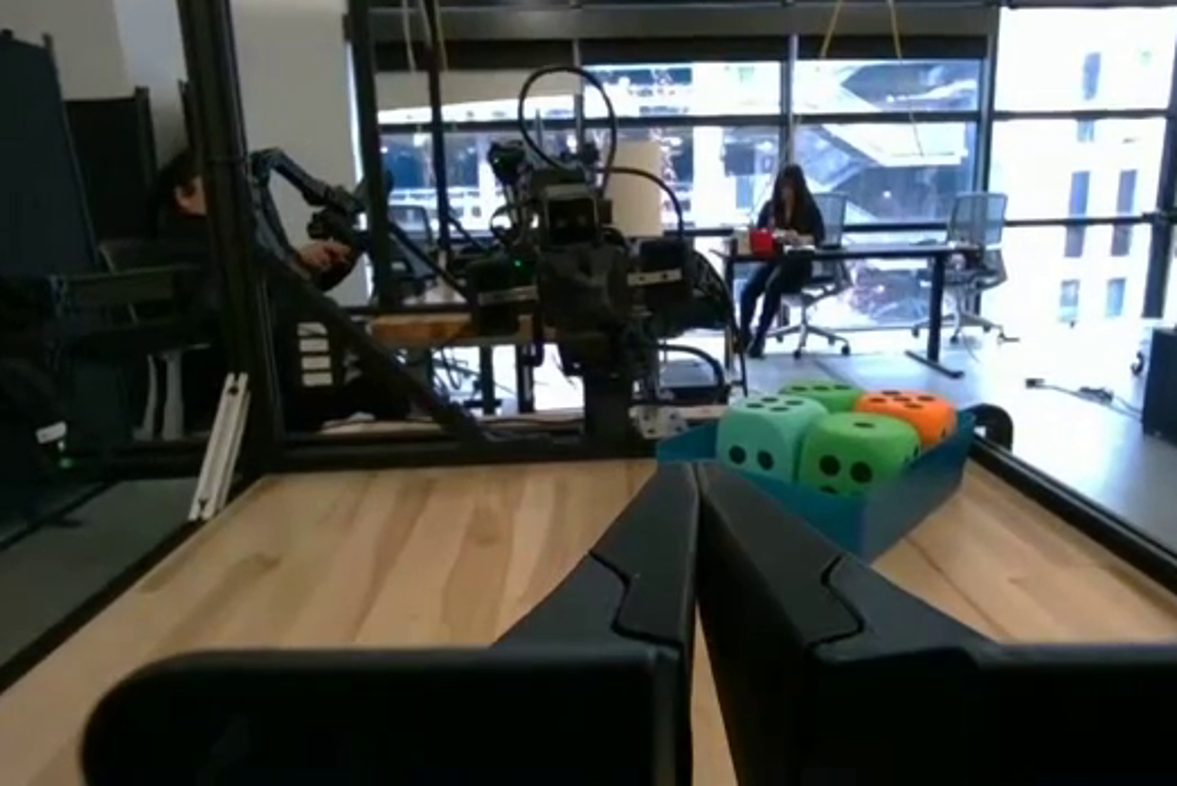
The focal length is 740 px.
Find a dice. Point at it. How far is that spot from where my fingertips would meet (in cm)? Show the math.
Where the fingertips would meet: pixel (705, 504), depth ~ 10.9 cm
Dice: pixel (766, 422), depth ~ 61.5 cm
Forward = object depth - fingertip depth = 61.5 - 10.9 = 50.6 cm
Right of the fingertips ~ 10.0 cm
Down from the fingertips ~ 1.8 cm
Straight-line distance = sqrt(forward**2 + right**2 + down**2) = sqrt(50.6**2 + 10.0**2 + 1.8**2) = 51.6 cm
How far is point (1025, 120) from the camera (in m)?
4.692
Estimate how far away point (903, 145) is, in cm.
475.6
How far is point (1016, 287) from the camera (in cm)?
487.3
